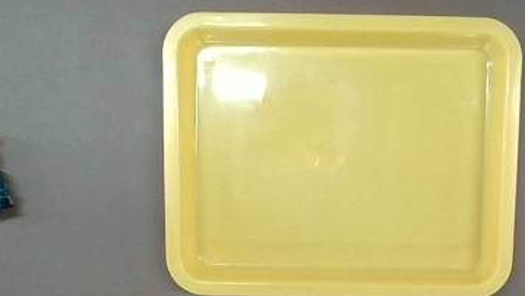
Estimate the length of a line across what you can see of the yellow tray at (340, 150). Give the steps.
Physical size ~ 33.3 cm
Edges: (165, 153), (516, 159)
Apparent size = sqrt((516 - 165)**2 + (159 - 153)**2) = 351 px
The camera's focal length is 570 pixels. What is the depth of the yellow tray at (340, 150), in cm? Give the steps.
Distance = focal length * physical size / apparent size = 570 * 33.3 / 351 = 54.1 cm
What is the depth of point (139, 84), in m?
0.554
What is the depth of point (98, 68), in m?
0.552
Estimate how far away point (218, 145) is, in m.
0.559
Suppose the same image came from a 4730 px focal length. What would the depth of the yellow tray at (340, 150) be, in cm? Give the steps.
Distance = focal length * physical size / apparent size = 4730 * 33.3 / 351 = 448.7 cm
